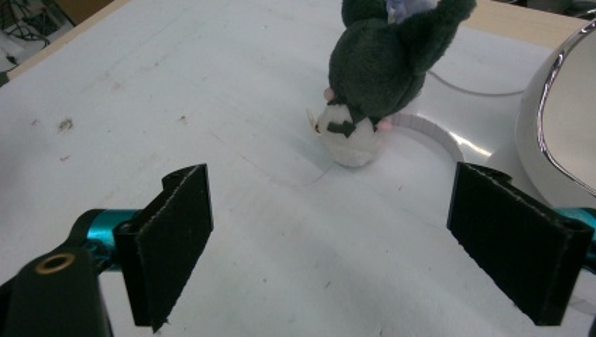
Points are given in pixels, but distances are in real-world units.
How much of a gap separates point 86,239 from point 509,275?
0.339 ft

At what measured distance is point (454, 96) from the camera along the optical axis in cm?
25.1

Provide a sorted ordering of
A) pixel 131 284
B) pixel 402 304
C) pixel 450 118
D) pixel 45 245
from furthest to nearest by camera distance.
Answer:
pixel 45 245 → pixel 450 118 → pixel 402 304 → pixel 131 284

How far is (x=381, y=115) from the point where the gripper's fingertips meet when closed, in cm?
11.3

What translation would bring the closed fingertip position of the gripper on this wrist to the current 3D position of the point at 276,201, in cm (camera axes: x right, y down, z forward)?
(-2.6, 2.0, 12.9)

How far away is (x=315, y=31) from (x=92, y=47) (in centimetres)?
33.4

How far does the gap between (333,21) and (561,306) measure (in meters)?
0.339

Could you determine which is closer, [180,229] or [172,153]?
[180,229]

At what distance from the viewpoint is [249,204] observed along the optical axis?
0.803ft

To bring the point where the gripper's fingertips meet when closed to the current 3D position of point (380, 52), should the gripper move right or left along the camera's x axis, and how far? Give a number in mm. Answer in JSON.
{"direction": "right", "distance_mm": 39}

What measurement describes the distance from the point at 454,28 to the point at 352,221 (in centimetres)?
13.6

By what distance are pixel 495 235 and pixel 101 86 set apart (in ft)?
1.440

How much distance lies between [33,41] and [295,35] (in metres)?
1.946

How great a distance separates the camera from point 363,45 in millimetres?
181

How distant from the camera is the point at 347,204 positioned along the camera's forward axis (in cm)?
23.2

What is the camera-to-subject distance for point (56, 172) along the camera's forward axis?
31.3 cm

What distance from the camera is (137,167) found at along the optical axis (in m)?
0.292

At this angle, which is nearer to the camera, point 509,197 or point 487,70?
point 509,197

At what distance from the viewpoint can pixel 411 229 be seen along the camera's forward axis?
0.698 feet

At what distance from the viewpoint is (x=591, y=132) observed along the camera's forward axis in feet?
0.668

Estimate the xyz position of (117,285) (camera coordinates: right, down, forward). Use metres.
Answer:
(-0.136, 0.089, 0.230)

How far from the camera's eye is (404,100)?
0.634 feet

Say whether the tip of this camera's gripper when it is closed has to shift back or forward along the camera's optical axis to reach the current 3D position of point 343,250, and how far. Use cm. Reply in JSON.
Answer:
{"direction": "forward", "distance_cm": 10.1}

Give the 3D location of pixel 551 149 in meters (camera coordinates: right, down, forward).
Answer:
(0.172, -0.013, 0.205)

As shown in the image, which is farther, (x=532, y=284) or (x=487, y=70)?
(x=487, y=70)

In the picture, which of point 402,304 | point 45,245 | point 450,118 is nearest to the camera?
point 402,304

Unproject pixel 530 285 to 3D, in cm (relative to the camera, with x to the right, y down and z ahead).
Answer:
(5.5, 2.8, 7.2)
